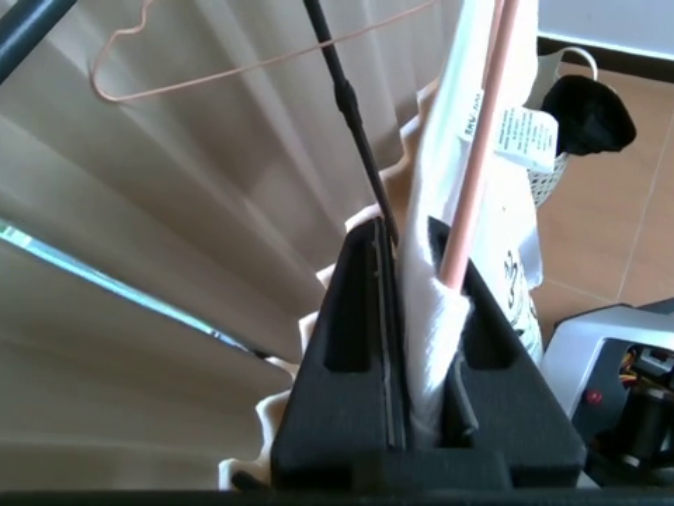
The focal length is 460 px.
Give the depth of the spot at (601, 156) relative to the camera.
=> 1.376 m.
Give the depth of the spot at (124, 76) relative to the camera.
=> 0.611 m.
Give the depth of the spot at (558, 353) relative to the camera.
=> 0.991 m.
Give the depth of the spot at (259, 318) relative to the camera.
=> 1.141 m.
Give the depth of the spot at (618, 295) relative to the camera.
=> 1.201 m.
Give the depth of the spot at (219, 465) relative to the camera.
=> 1.171 m.
